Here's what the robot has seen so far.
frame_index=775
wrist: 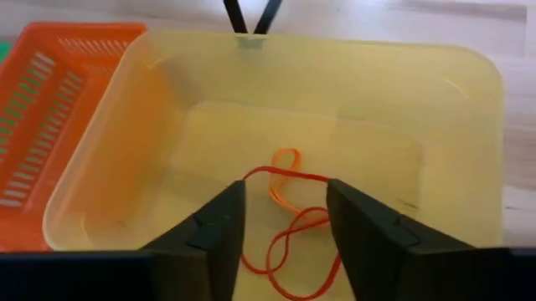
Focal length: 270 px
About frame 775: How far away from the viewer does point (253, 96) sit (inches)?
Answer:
7.6
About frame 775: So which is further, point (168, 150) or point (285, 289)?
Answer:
point (168, 150)
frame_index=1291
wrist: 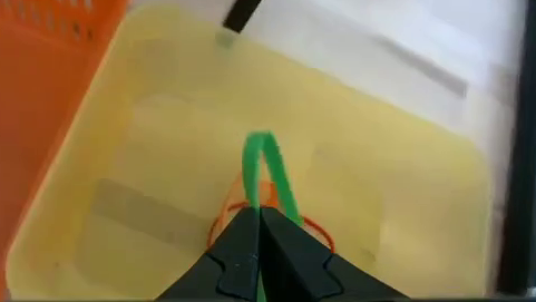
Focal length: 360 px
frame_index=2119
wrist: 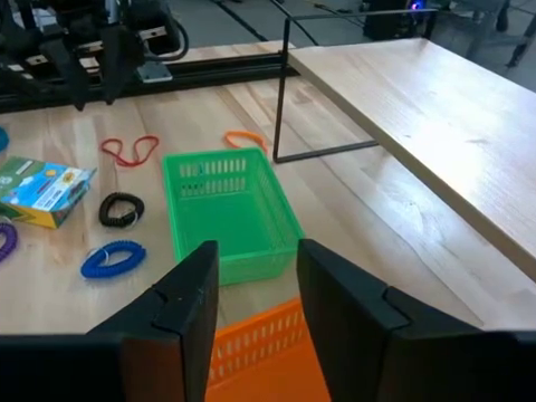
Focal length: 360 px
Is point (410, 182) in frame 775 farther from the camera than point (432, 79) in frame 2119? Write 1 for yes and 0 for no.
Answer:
0
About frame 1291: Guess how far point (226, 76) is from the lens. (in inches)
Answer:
8.9
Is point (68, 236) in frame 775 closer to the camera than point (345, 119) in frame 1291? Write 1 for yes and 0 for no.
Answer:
1
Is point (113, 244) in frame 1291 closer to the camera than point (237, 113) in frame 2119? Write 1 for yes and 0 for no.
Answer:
1
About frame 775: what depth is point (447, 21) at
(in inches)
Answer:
7.5
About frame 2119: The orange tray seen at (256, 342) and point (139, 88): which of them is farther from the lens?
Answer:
point (139, 88)
